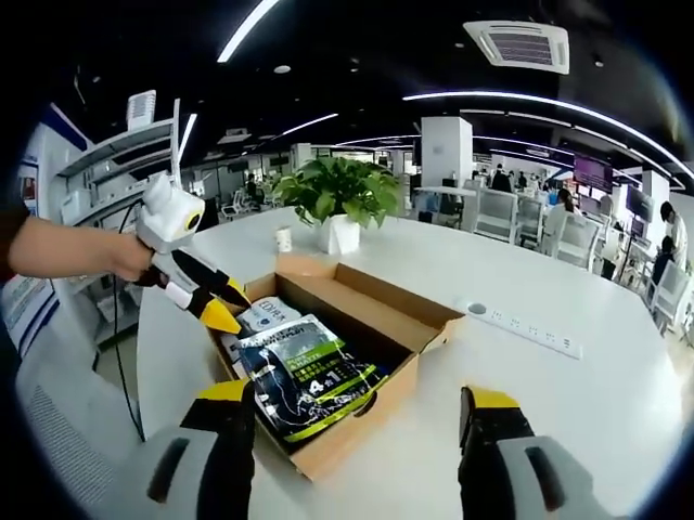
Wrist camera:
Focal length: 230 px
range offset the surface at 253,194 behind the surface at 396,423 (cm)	464
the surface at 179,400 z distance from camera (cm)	23
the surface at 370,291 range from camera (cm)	43
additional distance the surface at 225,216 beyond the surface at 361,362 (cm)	407
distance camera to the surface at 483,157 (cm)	467
